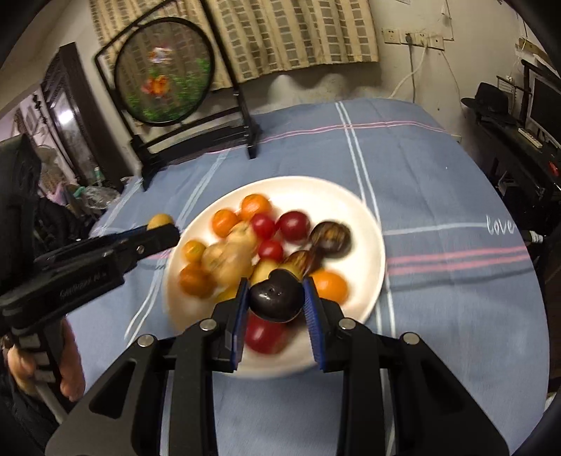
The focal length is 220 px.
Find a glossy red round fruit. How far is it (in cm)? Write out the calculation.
Position in the image: (271, 249)
Edge pixels: (259, 247), (283, 253)
Apparent size = √((283 - 259)² + (253 - 247)²) = 25 px
True size ≈ 2.8 cm
Depth = focal length · true size / apparent size = 220 · 2.8 / 25 = 24.6 cm
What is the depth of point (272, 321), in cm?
11.3
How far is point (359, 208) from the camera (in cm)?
23.2
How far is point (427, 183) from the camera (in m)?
0.25
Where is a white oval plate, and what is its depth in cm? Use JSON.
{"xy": [320, 198], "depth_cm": 27.8}
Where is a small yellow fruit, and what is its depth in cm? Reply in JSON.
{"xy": [160, 219], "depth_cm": 15.3}
